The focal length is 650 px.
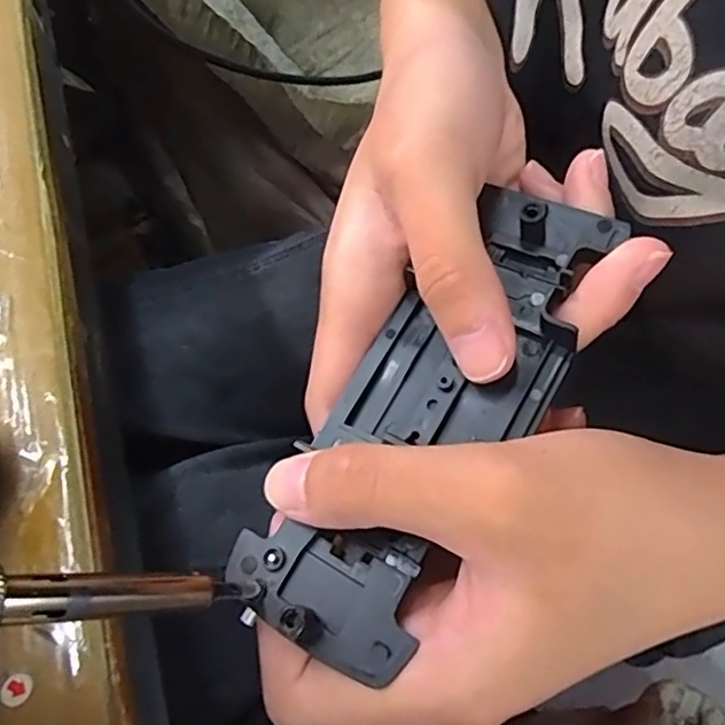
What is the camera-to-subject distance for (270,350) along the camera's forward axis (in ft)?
1.235

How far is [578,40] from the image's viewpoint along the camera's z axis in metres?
0.226

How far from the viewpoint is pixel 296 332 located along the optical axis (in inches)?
15.28

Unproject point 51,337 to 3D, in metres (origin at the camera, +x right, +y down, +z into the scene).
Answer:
(-0.087, -0.007, 0.183)

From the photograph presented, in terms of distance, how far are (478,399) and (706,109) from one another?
100 millimetres

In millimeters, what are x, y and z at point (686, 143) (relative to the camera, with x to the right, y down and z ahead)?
(91, -61, 182)

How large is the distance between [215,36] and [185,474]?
42.6 centimetres

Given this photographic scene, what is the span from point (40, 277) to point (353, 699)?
0.146 meters

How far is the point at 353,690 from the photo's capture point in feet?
0.438

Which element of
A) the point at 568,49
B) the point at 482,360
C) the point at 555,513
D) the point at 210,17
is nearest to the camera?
the point at 555,513

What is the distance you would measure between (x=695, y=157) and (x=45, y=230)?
196mm

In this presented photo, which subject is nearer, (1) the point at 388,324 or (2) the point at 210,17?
(1) the point at 388,324

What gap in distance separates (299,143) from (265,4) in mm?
142

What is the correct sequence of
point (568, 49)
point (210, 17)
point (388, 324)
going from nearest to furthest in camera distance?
point (388, 324) → point (568, 49) → point (210, 17)

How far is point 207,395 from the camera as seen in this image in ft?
1.165

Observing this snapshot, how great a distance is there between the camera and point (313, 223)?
33.17 inches

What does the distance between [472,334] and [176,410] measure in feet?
0.747

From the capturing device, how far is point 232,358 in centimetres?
36.3

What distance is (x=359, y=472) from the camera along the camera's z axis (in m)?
0.131

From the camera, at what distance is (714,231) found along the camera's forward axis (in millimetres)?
203

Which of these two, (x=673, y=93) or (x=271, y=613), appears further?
(x=673, y=93)

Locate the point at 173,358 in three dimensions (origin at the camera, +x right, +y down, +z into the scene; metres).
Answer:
(-0.100, -0.002, 0.345)

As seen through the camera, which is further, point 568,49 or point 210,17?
point 210,17
